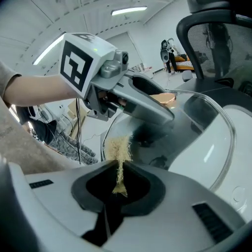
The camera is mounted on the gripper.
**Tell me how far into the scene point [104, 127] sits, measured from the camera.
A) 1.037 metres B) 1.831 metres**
B)

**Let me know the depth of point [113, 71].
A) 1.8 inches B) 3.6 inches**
B)

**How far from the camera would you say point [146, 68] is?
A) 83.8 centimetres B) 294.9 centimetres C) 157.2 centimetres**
B)

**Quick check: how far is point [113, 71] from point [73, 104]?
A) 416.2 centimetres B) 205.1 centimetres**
A)

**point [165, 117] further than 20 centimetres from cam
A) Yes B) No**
B)

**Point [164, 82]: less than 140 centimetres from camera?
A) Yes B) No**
B)

